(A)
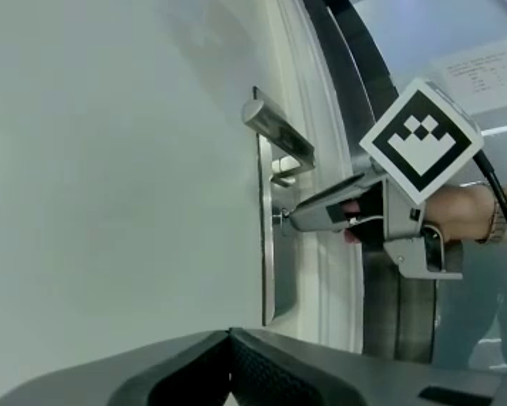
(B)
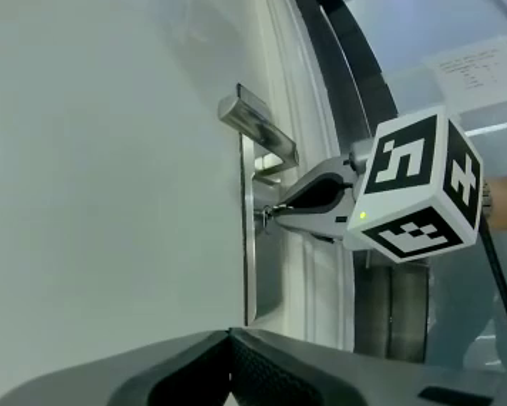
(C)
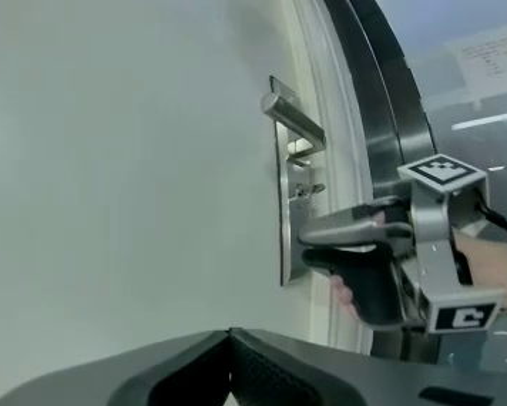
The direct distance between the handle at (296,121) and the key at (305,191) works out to 0.125m.
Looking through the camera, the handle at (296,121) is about 0.245m away.
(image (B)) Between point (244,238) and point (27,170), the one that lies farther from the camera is point (244,238).
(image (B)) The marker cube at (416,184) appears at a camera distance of 0.103m.
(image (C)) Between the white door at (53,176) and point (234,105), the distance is 0.221m.
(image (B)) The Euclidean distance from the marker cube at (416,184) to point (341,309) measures 0.304m.
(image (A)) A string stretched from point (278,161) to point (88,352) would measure 0.277m.
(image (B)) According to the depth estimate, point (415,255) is 0.133m from the camera.
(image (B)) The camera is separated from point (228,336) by 0.090m.
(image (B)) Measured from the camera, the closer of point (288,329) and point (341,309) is point (288,329).
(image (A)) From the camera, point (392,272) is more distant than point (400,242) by 0.328m.
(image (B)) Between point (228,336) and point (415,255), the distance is 0.136m.
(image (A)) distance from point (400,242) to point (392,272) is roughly 0.427m
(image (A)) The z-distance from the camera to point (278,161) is 0.282m.
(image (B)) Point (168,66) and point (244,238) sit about 0.217m from each other.
